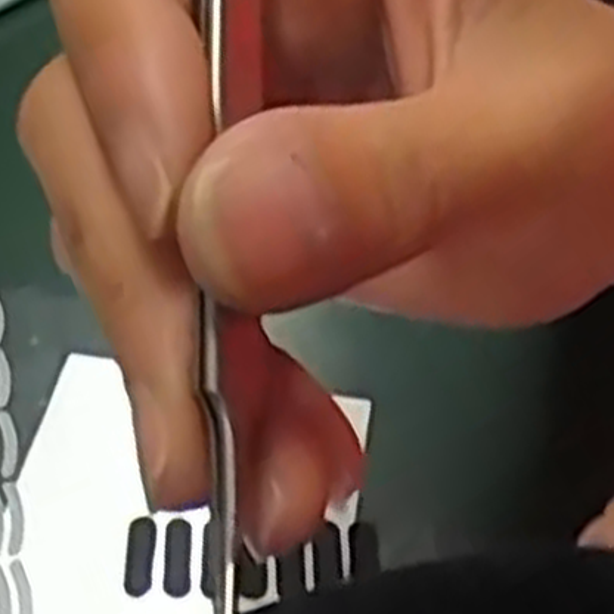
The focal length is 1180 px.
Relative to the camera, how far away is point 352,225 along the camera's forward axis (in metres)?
0.13

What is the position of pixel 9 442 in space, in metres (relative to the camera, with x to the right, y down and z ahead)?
(-0.072, 0.033, 0.288)

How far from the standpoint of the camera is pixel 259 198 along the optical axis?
12.6 cm

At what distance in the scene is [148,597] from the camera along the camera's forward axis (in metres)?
0.26

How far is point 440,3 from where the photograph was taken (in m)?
0.17

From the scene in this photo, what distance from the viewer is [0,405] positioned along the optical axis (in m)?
0.30

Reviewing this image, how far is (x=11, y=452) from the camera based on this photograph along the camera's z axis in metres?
0.29

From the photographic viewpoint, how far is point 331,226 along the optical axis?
13.2cm

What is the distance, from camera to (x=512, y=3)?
171 millimetres

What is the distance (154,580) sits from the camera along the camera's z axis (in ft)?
0.86

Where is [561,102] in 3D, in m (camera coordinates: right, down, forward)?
(0.033, -0.027, 0.155)

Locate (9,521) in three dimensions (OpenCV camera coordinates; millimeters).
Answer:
(-68, 49, 273)
